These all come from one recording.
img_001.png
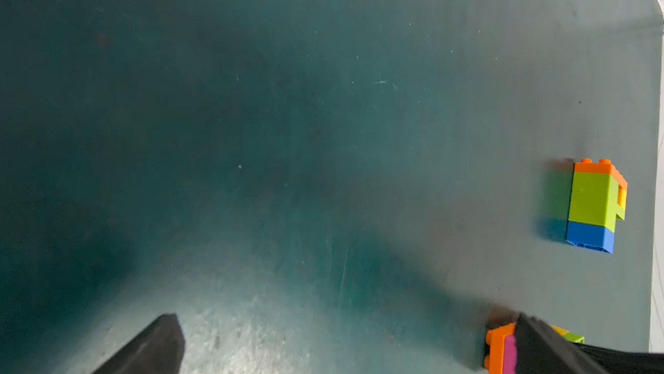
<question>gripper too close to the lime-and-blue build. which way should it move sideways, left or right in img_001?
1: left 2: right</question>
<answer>1: left</answer>
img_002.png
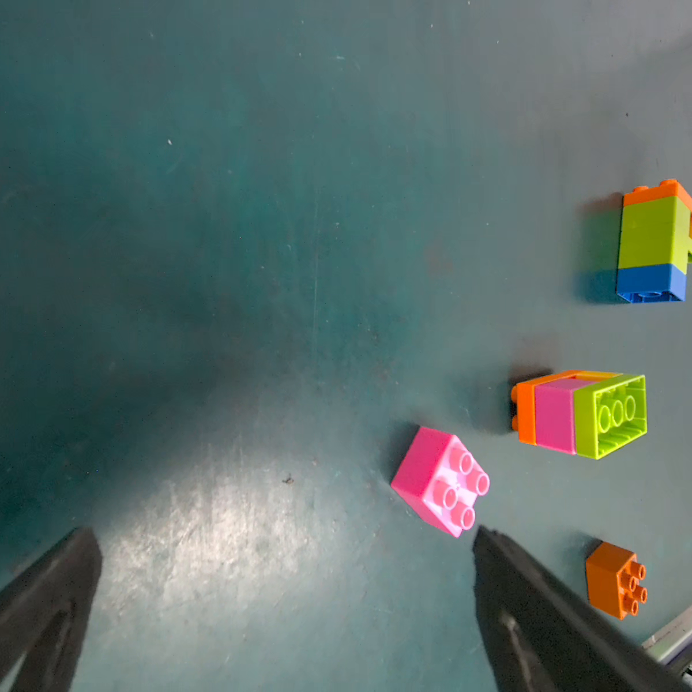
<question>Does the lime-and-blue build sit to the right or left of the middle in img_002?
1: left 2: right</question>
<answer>2: right</answer>
